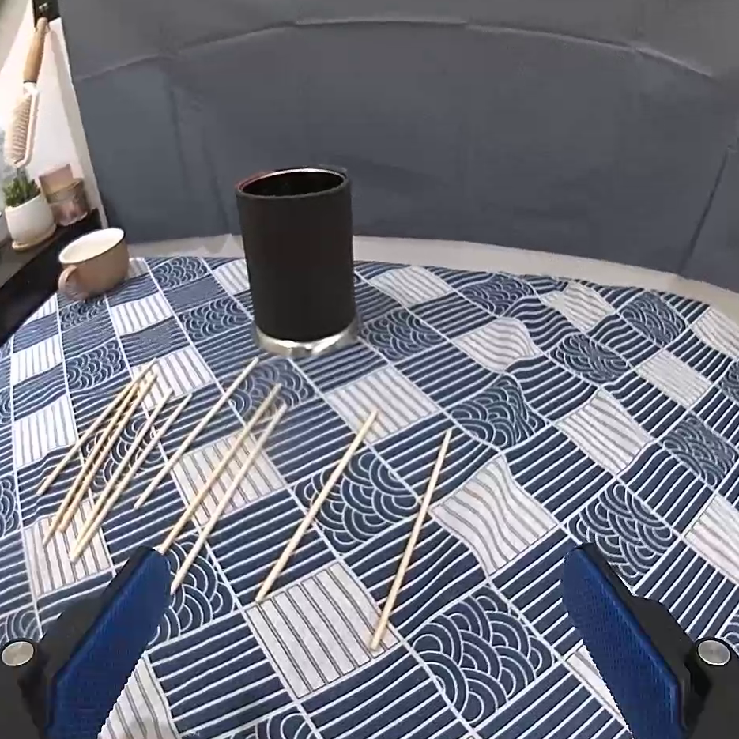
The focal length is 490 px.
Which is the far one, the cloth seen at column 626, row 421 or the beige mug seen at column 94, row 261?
The beige mug.
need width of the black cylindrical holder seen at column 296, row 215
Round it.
About 10 cm.
